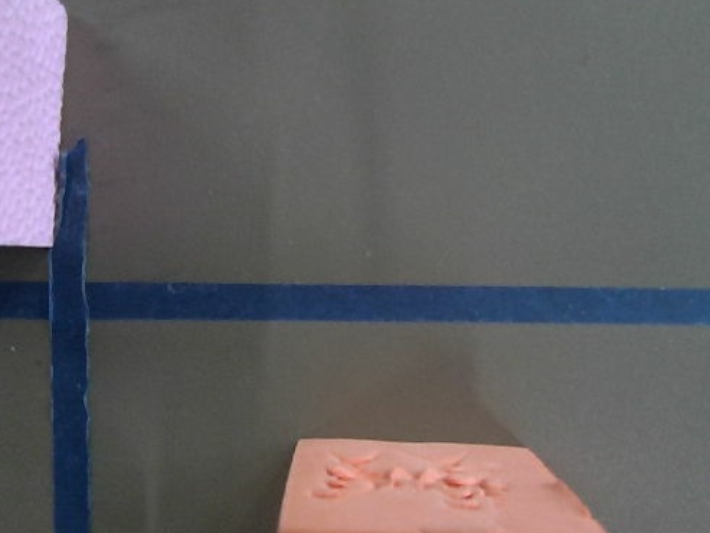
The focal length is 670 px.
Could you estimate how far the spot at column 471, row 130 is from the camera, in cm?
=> 17.7cm
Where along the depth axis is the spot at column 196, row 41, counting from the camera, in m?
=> 0.174m
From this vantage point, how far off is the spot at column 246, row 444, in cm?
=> 17.6cm
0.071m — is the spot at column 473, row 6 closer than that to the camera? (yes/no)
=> no
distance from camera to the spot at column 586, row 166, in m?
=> 0.178m
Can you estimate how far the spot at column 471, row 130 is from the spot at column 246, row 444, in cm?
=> 10.2cm
